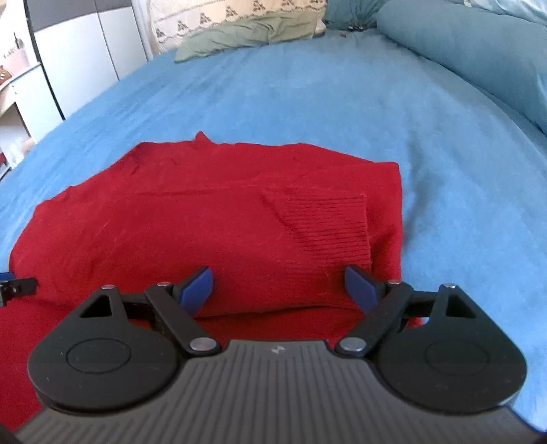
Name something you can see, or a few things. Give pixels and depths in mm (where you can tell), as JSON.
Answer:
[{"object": "rumpled duvet", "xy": [479, 51]}, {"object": "ribbed cuff", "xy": [325, 222], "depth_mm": 133}, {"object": "sweater", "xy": [188, 222], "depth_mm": 144}]

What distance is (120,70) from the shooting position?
1020 mm

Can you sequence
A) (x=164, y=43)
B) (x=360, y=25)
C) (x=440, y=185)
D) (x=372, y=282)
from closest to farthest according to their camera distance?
(x=372, y=282) < (x=440, y=185) < (x=360, y=25) < (x=164, y=43)

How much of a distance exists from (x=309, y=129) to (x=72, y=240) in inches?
9.62

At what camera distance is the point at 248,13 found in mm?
966

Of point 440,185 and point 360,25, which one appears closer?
point 440,185

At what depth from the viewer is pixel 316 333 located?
0.368 ft

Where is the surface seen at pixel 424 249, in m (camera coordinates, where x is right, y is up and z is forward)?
(0.084, -0.020, 0.129)

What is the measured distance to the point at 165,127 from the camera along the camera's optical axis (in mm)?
321

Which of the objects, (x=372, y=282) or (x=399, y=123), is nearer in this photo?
(x=372, y=282)

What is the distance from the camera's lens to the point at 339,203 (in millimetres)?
138

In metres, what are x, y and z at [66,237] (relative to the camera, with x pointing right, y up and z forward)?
(-0.189, -0.020, 0.167)

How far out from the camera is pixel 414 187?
165 millimetres

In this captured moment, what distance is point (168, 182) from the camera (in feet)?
0.617

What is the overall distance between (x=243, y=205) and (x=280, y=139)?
0.114 meters

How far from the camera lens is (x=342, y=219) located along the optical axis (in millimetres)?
133

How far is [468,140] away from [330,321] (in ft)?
0.767

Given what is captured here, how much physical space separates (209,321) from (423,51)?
73.1cm
